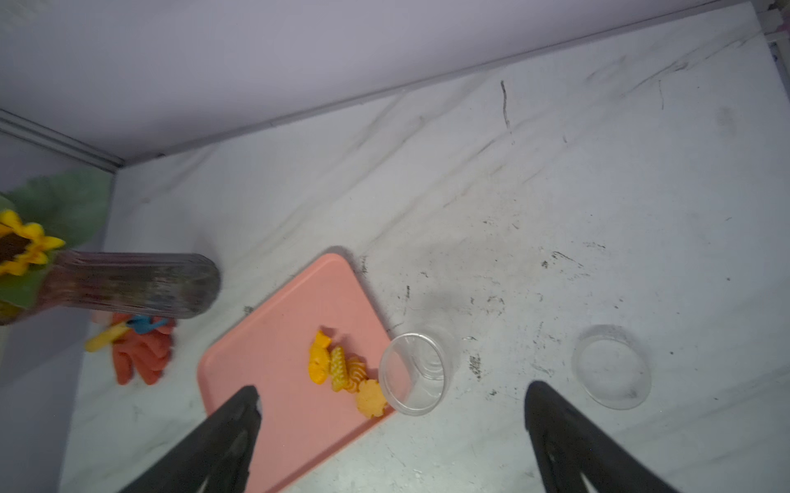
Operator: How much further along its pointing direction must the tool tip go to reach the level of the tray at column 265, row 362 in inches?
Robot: Around 9.3 inches to go.
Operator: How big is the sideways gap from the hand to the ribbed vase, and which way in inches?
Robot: Best guess: 13.7 inches left.
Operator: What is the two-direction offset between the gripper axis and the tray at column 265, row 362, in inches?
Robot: The gripper should go 7.6 inches left and 10.1 inches down.
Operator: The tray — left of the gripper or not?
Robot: yes
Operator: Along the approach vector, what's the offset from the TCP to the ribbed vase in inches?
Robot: The ribbed vase: 9.6 inches.
